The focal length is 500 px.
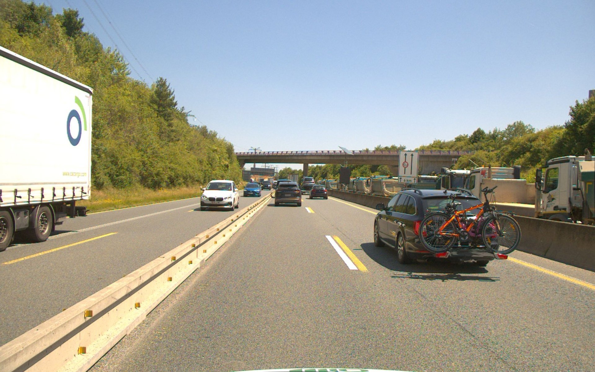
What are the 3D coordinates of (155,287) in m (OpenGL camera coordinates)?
(-1.82, -1.23, -6.19)

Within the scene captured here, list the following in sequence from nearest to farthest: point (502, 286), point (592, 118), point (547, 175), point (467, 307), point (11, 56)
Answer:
point (467, 307), point (502, 286), point (11, 56), point (547, 175), point (592, 118)

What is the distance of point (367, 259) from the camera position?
1019cm

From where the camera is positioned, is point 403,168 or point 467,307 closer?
point 467,307

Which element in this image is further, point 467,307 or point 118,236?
point 118,236

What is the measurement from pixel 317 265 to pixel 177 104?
61.6m

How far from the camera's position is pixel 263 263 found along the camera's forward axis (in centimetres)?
950

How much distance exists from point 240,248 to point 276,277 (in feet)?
12.4

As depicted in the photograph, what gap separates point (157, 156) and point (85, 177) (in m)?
36.6

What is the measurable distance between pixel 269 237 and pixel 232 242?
5.47 ft

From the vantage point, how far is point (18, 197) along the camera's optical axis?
10786 mm

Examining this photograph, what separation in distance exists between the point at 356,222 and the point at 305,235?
5746 millimetres

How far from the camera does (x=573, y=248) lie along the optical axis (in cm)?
1074

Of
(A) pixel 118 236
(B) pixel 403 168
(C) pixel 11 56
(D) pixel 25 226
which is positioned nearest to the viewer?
(C) pixel 11 56

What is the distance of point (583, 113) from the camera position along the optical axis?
63941mm

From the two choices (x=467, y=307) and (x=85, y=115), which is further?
(x=85, y=115)

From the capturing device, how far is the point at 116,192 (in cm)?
3600

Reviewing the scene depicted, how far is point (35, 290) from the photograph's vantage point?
698 cm

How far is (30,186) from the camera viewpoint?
11.6m

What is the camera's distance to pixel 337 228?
1730 cm

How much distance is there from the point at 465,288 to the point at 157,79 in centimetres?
6410

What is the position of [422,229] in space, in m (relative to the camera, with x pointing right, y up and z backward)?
(2.12, -0.77, -8.80)

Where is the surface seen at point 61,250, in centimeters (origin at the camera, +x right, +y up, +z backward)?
(-526, -141, -1091)
